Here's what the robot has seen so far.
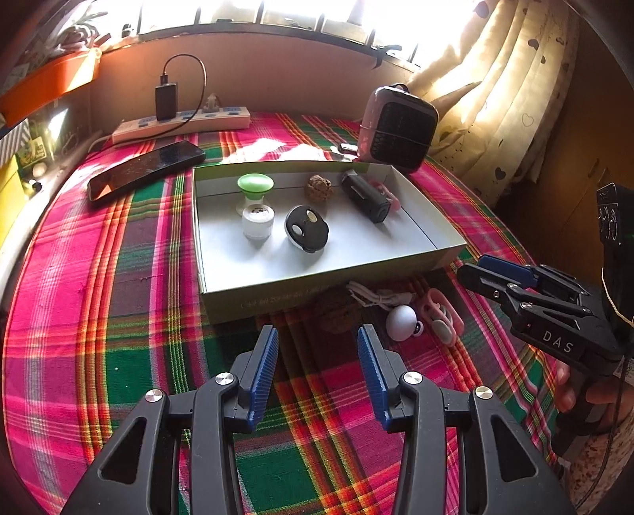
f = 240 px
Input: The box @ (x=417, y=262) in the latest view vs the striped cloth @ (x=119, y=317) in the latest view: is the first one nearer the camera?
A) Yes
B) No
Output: B
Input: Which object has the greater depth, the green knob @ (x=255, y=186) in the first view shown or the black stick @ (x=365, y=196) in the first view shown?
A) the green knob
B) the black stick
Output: B
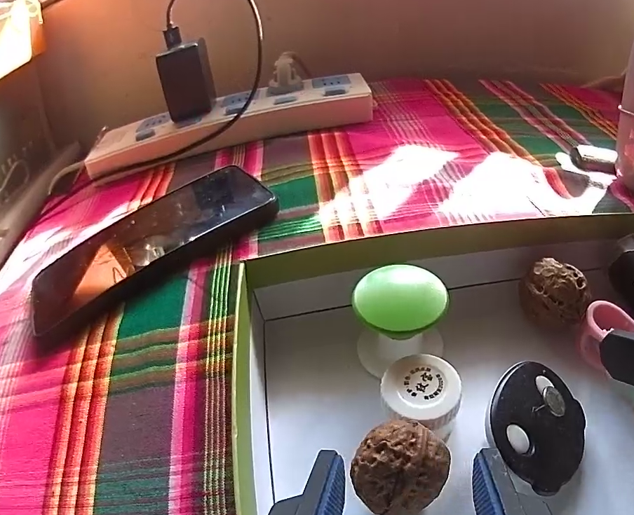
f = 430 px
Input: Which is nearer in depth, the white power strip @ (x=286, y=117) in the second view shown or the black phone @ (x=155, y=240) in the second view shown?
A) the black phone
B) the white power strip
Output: A
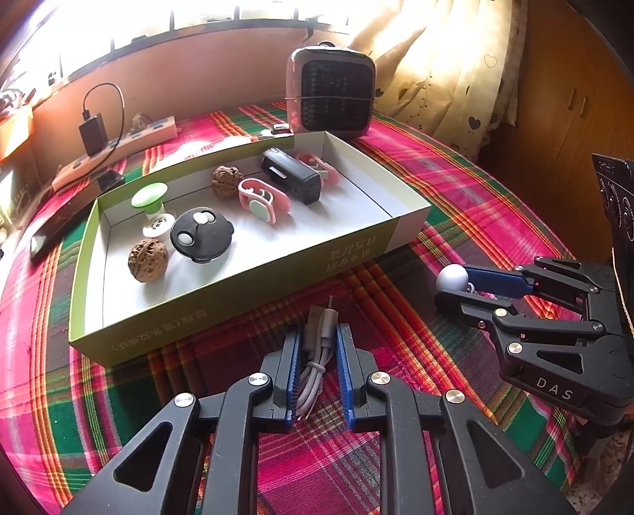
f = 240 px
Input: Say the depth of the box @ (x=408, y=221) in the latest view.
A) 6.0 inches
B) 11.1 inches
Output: A
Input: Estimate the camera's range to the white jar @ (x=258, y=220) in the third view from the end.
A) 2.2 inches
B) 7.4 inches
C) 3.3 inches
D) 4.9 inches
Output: B
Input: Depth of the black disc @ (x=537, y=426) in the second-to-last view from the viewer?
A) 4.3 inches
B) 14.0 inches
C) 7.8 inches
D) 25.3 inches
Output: A
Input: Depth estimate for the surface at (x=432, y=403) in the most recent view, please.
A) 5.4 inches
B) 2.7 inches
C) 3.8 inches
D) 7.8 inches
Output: B
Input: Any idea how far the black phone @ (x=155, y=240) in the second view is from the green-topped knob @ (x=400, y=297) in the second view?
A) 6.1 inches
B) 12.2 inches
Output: A
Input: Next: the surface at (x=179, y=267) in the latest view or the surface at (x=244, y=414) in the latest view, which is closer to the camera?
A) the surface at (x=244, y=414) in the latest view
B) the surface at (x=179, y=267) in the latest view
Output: A
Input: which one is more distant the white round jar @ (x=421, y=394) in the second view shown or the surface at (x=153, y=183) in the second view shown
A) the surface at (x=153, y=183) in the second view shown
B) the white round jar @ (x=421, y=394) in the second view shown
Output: A
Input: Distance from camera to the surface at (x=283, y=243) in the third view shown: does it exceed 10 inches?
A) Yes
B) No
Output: B
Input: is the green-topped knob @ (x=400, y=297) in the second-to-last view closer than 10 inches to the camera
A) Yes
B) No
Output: A
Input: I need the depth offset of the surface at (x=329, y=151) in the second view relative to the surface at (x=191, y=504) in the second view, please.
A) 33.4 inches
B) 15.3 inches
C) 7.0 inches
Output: C
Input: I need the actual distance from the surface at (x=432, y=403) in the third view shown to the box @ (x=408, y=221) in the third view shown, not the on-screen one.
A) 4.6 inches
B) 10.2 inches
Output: A
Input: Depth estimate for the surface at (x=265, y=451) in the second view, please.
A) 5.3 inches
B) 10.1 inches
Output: A
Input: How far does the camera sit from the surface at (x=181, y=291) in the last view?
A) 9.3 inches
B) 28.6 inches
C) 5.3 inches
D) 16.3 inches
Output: C
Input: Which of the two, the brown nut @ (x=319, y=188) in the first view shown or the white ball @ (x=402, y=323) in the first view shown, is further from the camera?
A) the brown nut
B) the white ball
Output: A
